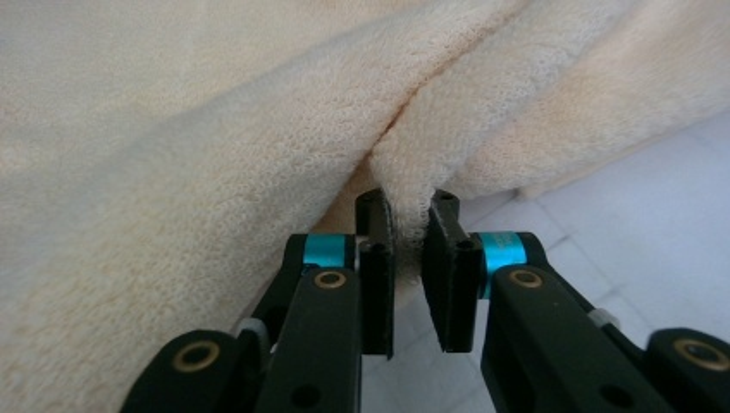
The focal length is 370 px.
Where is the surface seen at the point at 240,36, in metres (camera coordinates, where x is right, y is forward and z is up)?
(-0.055, 0.165, 0.076)

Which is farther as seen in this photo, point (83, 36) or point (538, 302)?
point (83, 36)

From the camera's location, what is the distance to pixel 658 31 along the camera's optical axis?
118 mm

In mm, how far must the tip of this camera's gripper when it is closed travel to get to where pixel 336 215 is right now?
22

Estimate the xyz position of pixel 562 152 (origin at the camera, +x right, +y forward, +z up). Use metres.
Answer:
(0.056, 0.105, 0.016)

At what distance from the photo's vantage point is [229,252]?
4.23 inches

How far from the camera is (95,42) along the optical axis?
0.564ft

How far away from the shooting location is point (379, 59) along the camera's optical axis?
4.42 inches

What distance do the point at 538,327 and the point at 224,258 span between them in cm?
8.3

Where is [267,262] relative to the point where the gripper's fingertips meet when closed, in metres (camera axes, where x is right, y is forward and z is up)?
(-0.039, 0.004, -0.009)

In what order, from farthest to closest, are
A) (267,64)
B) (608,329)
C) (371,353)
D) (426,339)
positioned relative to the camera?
(267,64), (426,339), (371,353), (608,329)

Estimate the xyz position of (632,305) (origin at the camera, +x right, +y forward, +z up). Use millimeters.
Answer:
(78, 107, -28)

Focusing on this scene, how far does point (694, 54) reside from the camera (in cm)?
11.2

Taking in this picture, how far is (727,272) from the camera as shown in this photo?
0.11 m

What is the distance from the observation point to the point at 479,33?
0.11m

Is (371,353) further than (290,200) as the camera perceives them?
No

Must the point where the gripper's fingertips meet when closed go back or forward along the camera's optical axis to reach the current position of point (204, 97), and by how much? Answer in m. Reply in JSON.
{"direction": "forward", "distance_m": 0.039}

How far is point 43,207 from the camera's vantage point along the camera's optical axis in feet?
0.43

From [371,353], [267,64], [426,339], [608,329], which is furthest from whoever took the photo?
[267,64]

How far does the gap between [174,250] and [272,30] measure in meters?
0.11

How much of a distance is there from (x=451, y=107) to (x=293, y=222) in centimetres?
5.8

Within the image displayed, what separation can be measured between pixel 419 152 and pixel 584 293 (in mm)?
65

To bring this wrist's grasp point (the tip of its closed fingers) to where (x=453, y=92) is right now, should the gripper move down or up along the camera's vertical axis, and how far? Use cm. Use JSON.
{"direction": "up", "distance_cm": 4.1}

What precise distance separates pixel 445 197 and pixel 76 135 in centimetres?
15.0

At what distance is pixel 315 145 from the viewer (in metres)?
0.11

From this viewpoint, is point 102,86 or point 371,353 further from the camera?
point 102,86

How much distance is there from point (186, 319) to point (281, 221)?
0.04m
